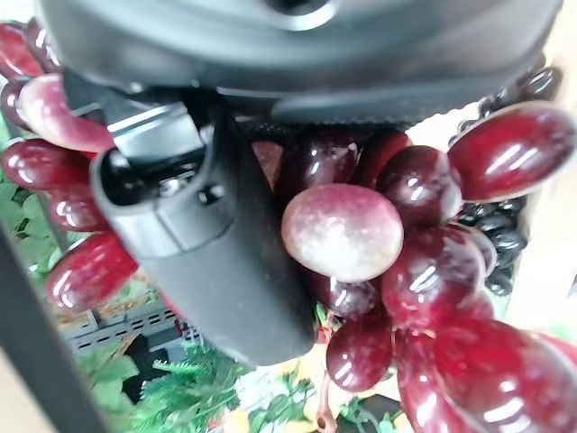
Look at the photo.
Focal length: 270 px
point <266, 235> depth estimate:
6.7 cm
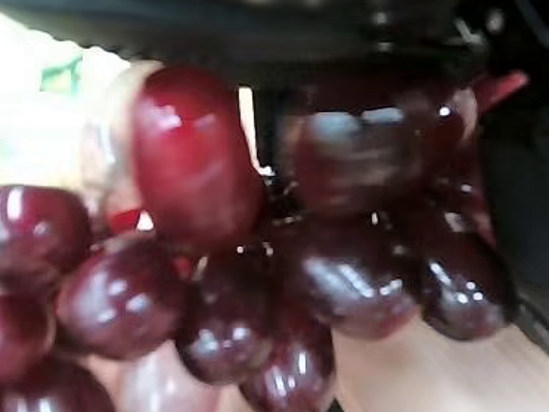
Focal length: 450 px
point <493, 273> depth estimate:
7.5 cm
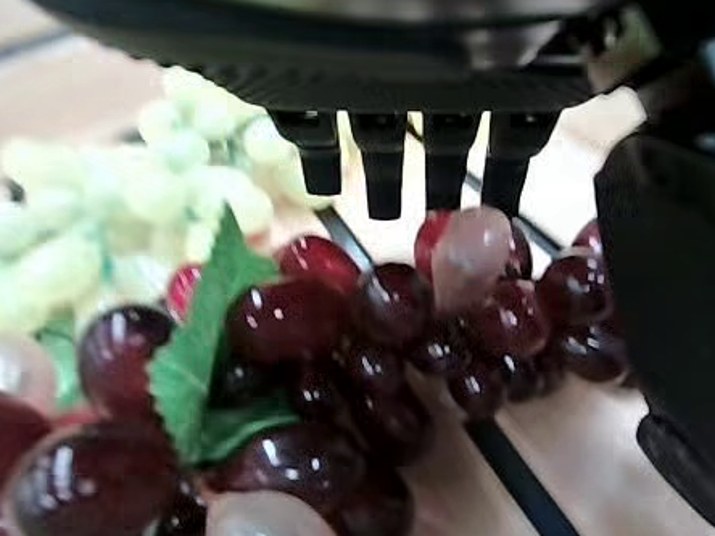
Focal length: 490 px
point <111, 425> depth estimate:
9.7 cm
